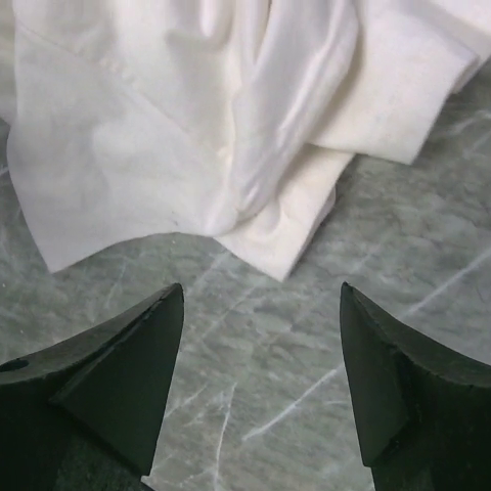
What lateral correction lines the TCP up with the cloth seen at [212, 118]? Report lengths in mm.
Answer:
Left by 28 mm
